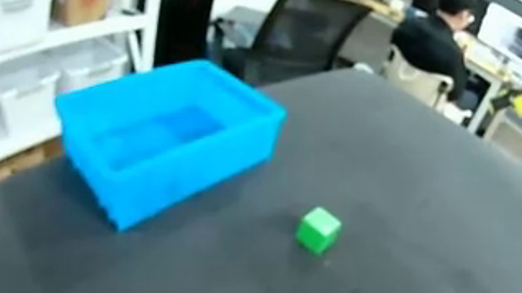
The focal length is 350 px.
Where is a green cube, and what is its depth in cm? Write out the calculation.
Position in the image: (318, 229)
Opposite edges: (303, 244), (331, 216)
Span in the image = sqrt((331 - 303)^2 + (244 - 216)^2) = 40 px
Real span: about 4.0 cm
Distance from the camera = focal length * real span / span in the image = 350 * 4.0 / 40 = 35.0 cm
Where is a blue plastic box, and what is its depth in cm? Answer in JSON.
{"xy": [151, 138], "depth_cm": 40.0}
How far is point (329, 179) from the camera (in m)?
0.453
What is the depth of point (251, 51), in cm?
125.5
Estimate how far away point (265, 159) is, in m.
0.443
